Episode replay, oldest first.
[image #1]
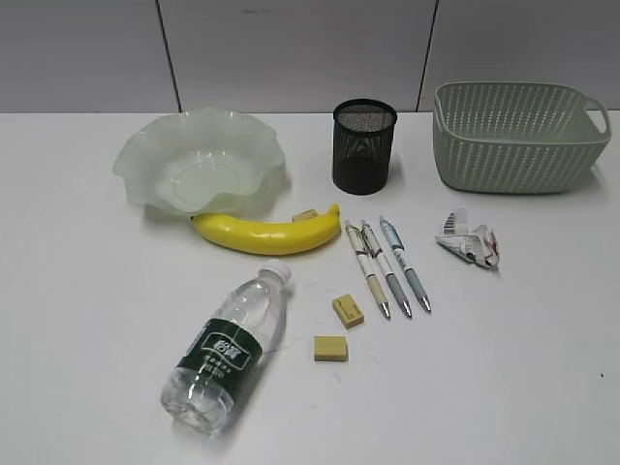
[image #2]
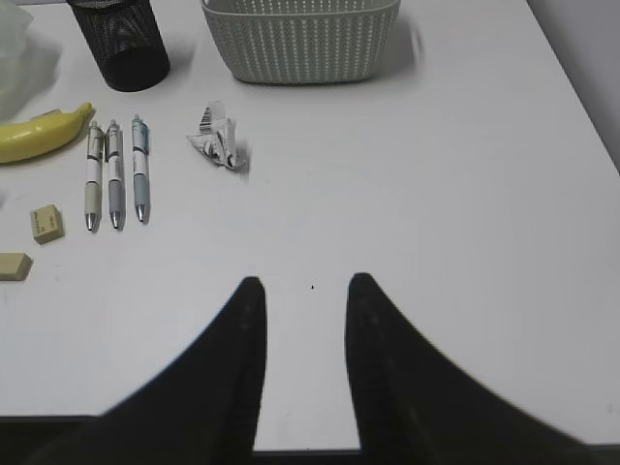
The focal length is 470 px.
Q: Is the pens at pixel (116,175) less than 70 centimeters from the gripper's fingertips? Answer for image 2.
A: Yes
